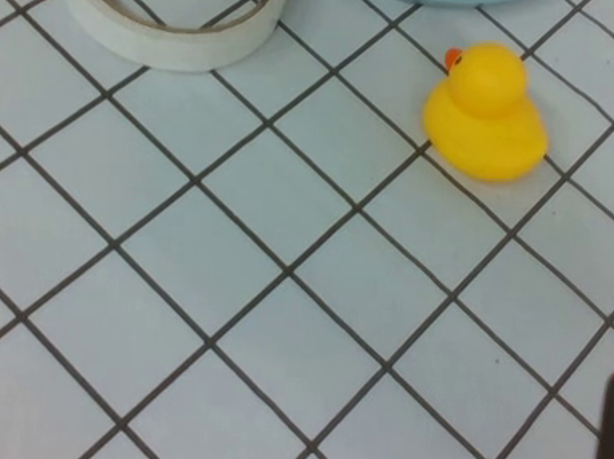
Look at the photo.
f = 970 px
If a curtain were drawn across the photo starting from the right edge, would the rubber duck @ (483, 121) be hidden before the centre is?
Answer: yes
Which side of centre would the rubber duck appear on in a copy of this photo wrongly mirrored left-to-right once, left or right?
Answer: left
